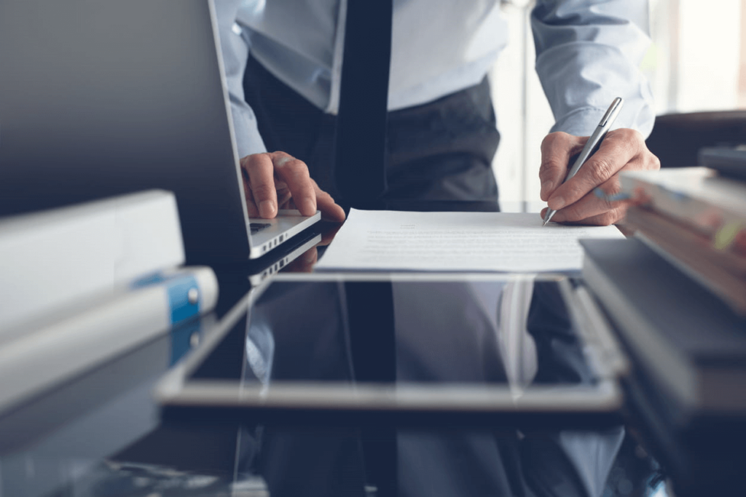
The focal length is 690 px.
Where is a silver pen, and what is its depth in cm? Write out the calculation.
Location: (591, 145)
Endpoints: (542, 225), (620, 98)
Apparent size = √((620 - 542)² + (225 - 98)²) = 149 px
True size ≈ 13.9 cm
Depth = focal length · true size / apparent size = 690 · 13.9 / 149 = 64.4 cm
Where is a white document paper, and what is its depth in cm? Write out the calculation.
Location: (457, 242)
Endpoints: (332, 242), (623, 238)
Apparent size = √((623 - 332)² + (242 - 238)²) = 291 px
True size ≈ 23.6 cm
Depth = focal length · true size / apparent size = 690 · 23.6 / 291 = 56.0 cm
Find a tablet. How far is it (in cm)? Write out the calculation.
Location: (401, 355)
Endpoints: (162, 378), (614, 351)
Apparent size = √((614 - 162)² + (378 - 351)²) = 453 px
True size ≈ 24.0 cm
Depth = focal length · true size / apparent size = 690 · 24.0 / 453 = 36.6 cm
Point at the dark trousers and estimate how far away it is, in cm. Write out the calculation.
Location: (414, 143)
Endpoints: (246, 100), (490, 165)
Apparent size = √((490 - 246)² + (165 - 100)²) = 253 px
True size ≈ 37.1 cm
Depth = focal length · true size / apparent size = 690 · 37.1 / 253 = 101.2 cm
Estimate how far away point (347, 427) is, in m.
0.33
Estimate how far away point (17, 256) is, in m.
0.34
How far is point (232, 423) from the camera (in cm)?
33.3
